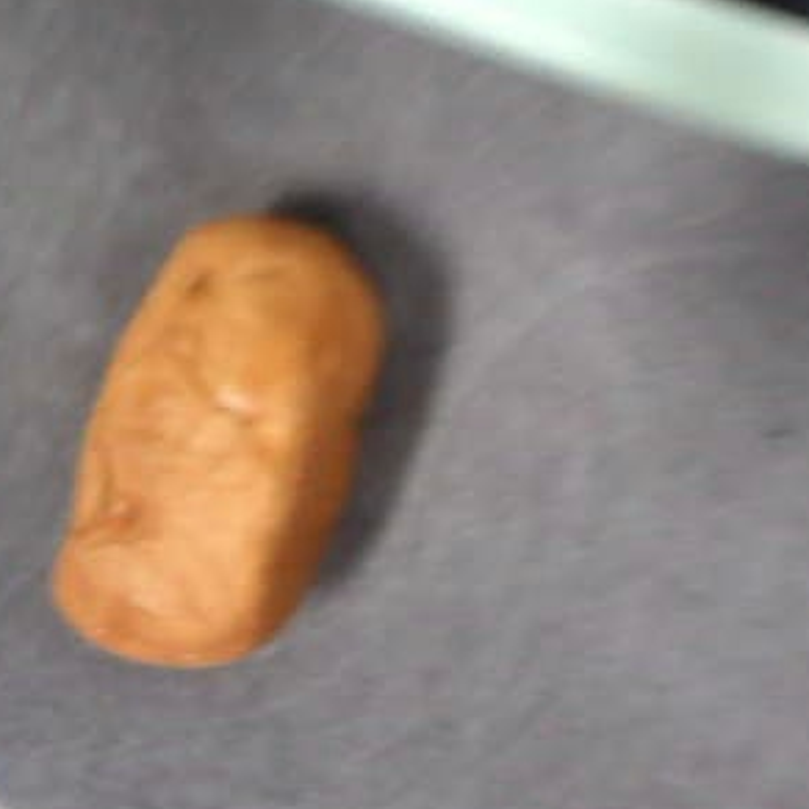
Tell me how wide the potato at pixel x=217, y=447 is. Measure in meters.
I'd say 0.053 m.

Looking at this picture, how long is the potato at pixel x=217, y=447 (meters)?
Approximately 0.090 m.

